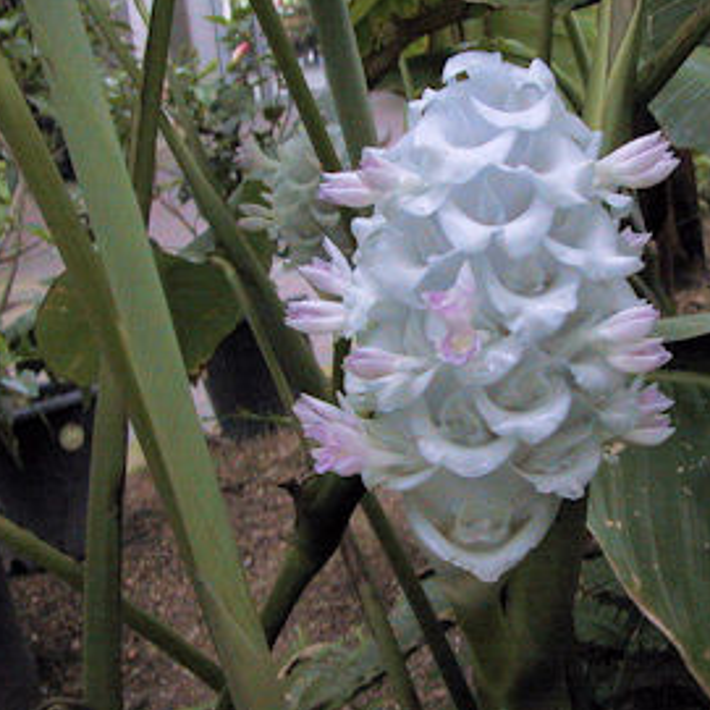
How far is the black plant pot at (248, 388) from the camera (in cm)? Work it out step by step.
Edges: (236, 327), (274, 431)
Physical size ≈ 28.1 cm
Size in the image = √((274 − 236)² + (431 − 327)²) = 111 px
Focal length ≈ 1030 px
Distance from the camera = focal length × physical size ÷ size in the image = 1030 × 28.1 ÷ 111 = 260.7 cm
